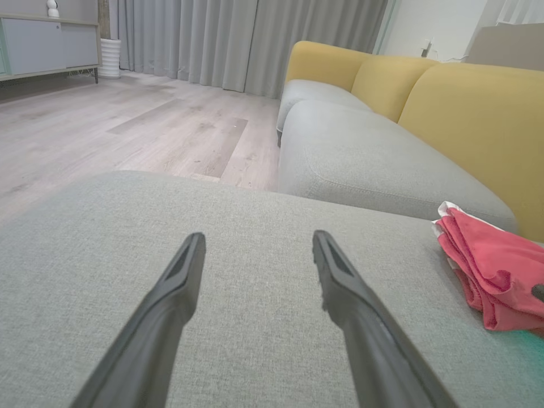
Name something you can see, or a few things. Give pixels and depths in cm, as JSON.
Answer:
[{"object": "garment", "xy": [501, 272], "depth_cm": 26.3}]

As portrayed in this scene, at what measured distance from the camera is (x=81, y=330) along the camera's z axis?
0.619 ft

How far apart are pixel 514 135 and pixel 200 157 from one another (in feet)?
4.13

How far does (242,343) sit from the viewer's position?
204 mm

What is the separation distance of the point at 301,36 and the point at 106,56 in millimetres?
2156

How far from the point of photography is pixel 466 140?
100.8 centimetres

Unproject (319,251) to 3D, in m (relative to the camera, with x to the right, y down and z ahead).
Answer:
(0.016, 0.017, 0.098)

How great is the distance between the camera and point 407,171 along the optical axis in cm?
72.2

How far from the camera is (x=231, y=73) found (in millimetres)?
3537

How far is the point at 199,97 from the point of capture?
283.3 cm

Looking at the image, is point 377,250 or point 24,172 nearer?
point 377,250

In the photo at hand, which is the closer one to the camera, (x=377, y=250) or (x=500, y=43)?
(x=377, y=250)

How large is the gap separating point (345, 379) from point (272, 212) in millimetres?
229

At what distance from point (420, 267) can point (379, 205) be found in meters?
0.34

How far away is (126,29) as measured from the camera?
3.30 meters

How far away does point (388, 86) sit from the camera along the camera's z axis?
1.78 meters

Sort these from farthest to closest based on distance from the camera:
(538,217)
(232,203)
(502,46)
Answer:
(502,46) > (538,217) > (232,203)

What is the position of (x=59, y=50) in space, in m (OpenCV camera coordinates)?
(-1.592, -1.158, 1.987)
